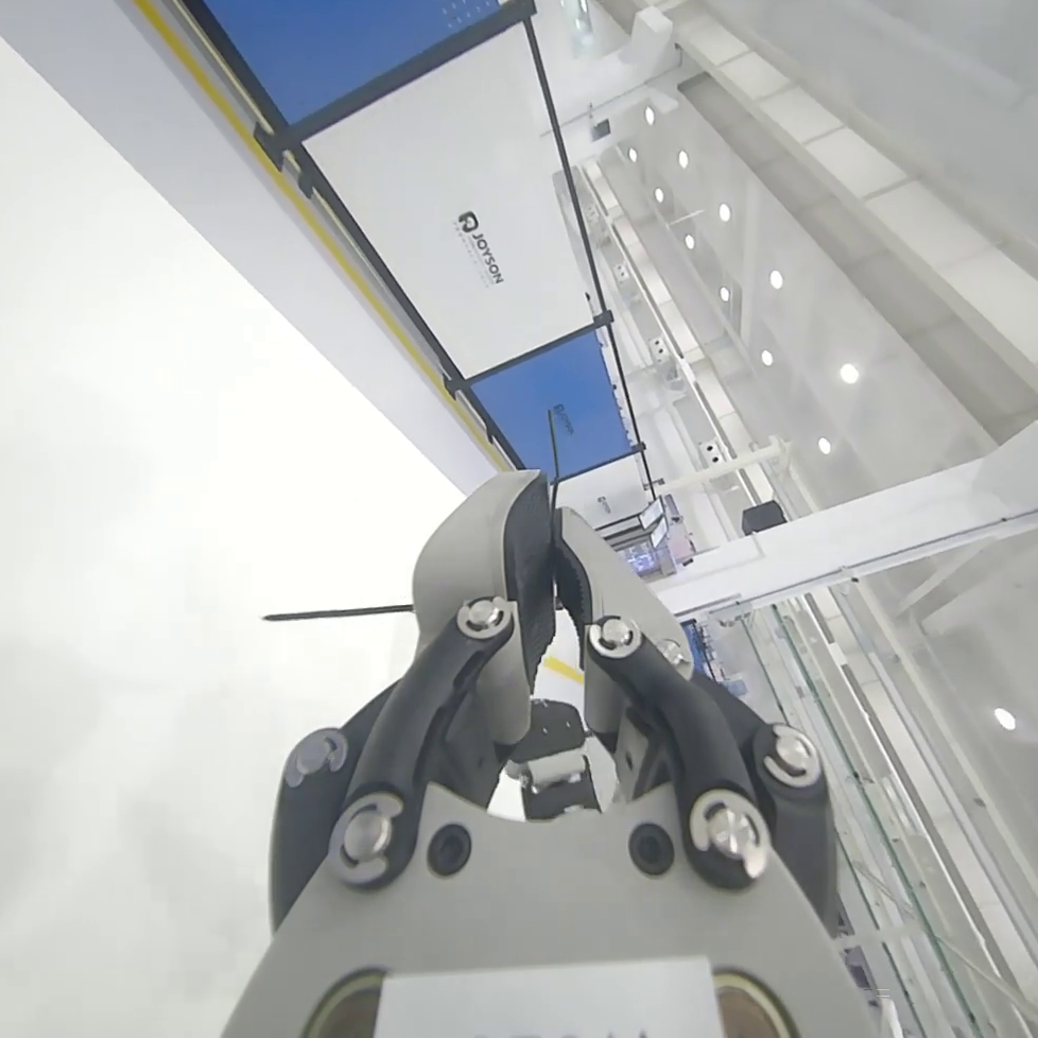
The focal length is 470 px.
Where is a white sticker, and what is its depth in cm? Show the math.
Pixel: (636, 997)
Endpoints: (381, 997), (714, 997)
Size in pixels = 714 − 381 = 333 px
Actual size ≈ 3.4 cm
Depth = focal length × actual size ÷ size in pixels = 470 × 3.4 ÷ 333 = 4.8 cm
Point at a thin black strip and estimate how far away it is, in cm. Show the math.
Pixel: (518, 9)
Endpoints: (267, 149), (533, 1)
Size in pixels = √((533 − 267)² + (149 − 1)²) = 304 px
Actual size ≈ 108.1 cm
Depth = focal length × actual size ÷ size in pixels = 470 × 108.1 ÷ 304 = 167.1 cm
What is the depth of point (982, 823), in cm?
416.7
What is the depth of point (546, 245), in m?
2.180
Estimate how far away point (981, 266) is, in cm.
350.6
